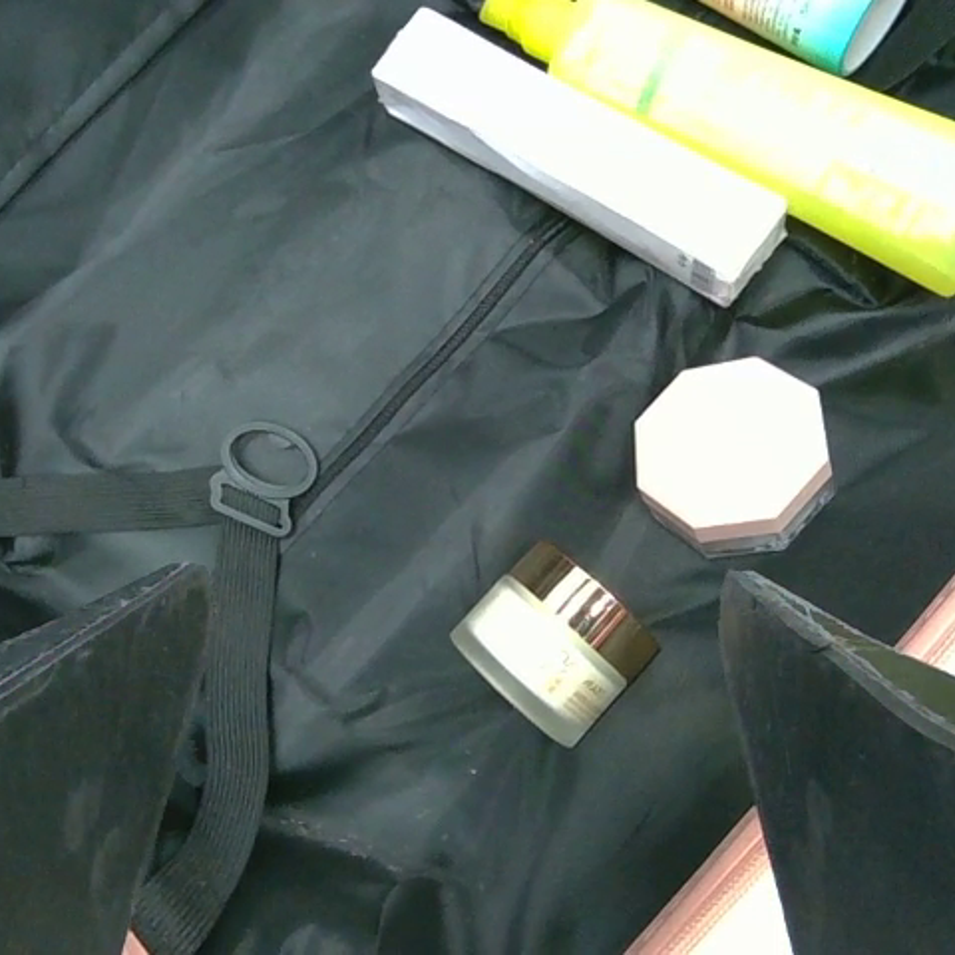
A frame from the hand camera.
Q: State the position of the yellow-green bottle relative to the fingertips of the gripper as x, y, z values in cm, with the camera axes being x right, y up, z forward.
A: (13.2, 11.5, 12.2)
